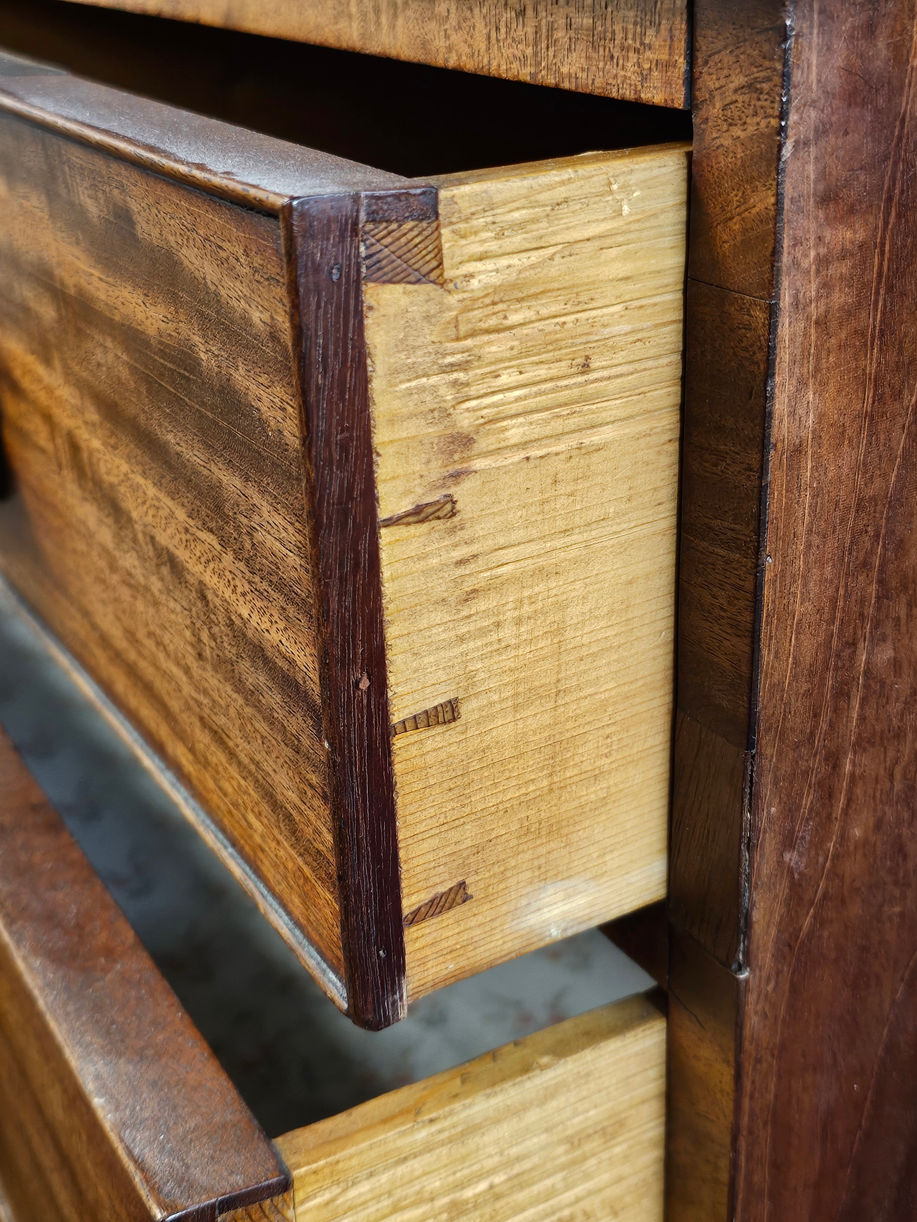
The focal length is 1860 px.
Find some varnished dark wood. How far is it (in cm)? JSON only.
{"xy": [352, 599], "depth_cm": 48.1}
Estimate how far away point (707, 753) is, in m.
0.561
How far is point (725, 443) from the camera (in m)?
0.516
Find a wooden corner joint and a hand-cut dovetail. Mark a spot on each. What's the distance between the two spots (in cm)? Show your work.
Wooden corner joint: pixel (401, 237), depth ≈ 45.7 cm
Hand-cut dovetail: pixel (423, 512), depth ≈ 48.7 cm
Difference in the image plane ≈ 6.6 cm
Depth difference = 48.7 - 45.7 = 3.0 cm
Straight-line distance = √(difference in the image plane² + depth difference²) = √(6.6² + 3.0²) = 7.2 cm
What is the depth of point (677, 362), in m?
0.520
